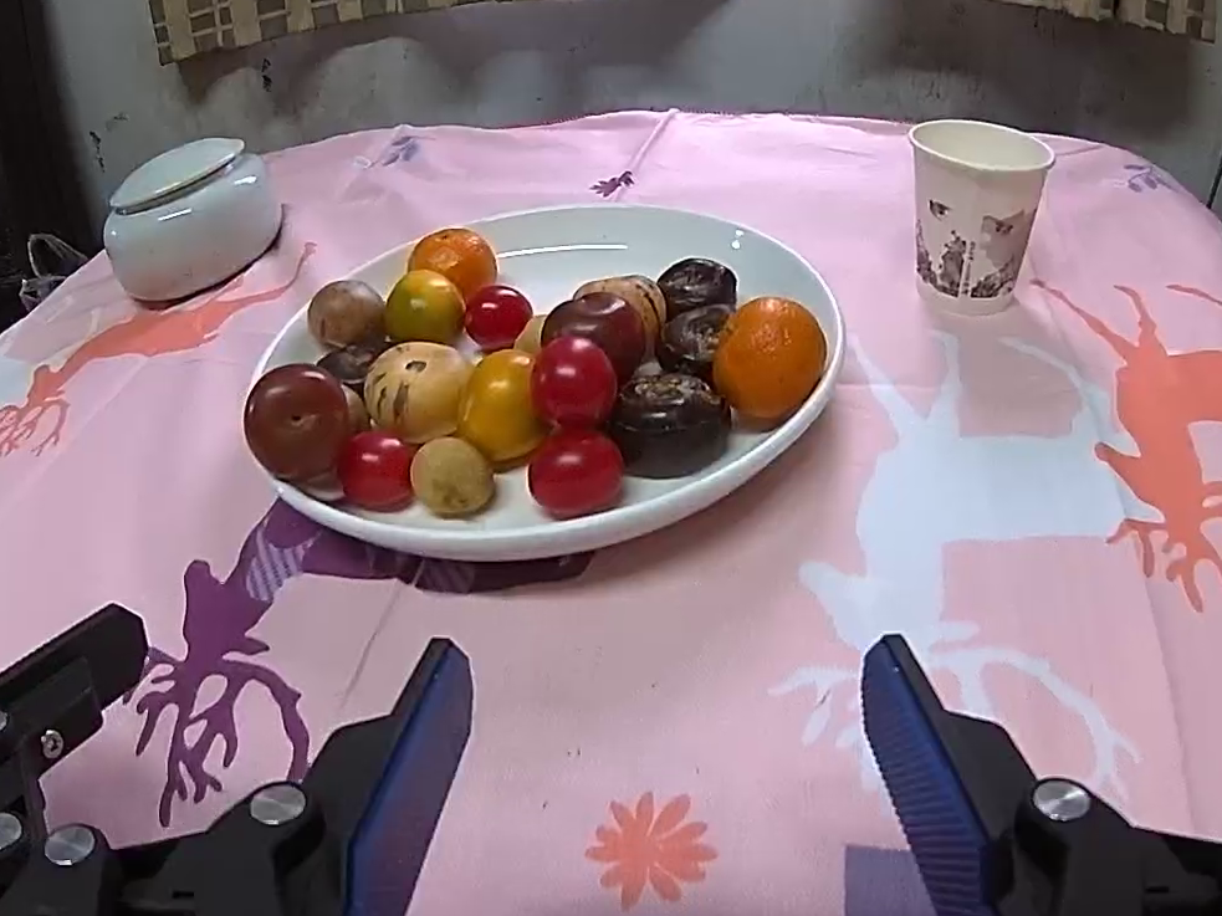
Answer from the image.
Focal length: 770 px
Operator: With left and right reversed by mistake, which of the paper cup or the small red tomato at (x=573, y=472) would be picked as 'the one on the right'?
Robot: The small red tomato
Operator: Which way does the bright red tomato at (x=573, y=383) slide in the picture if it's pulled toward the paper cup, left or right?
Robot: Right
